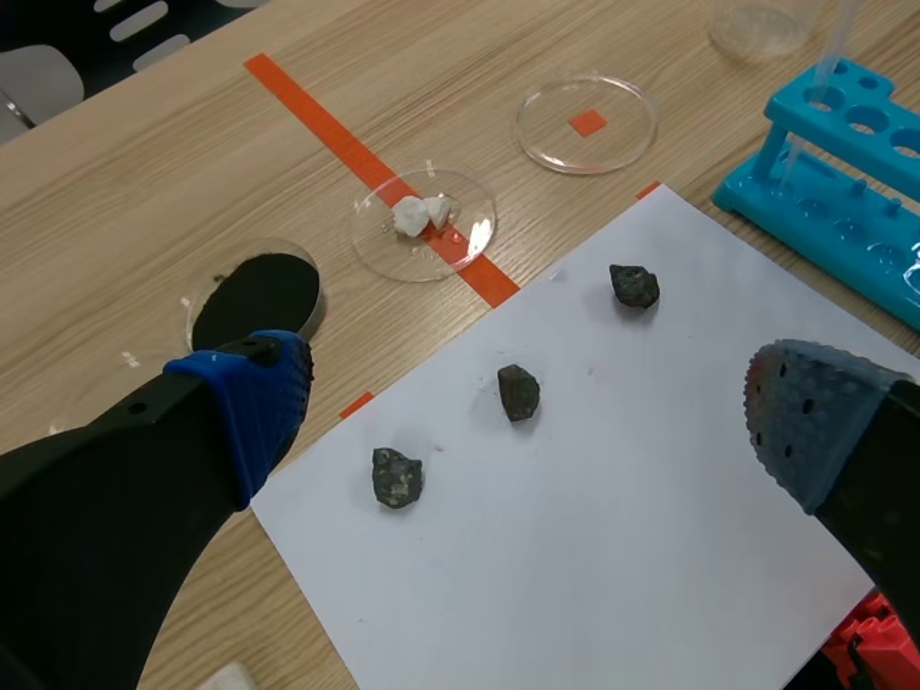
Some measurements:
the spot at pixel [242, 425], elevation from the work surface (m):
0.182
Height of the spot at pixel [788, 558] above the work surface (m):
0.000
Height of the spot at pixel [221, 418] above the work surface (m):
0.187
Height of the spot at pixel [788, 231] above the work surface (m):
0.016
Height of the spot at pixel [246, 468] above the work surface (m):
0.177
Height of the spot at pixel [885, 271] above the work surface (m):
0.020
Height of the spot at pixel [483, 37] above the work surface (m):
0.000
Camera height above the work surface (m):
0.267
